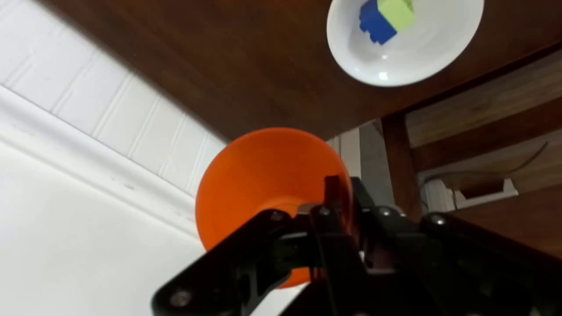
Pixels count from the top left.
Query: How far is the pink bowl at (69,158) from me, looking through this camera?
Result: I can't tell, because I don't see any pink bowl.
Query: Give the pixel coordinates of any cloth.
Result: This photo doesn't show any cloth.
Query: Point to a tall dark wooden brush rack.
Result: I can't answer that: there isn't a tall dark wooden brush rack in the photo.
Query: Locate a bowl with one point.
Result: (443,44)
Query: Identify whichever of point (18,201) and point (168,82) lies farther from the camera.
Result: point (168,82)
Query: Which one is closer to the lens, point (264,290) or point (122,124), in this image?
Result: point (264,290)
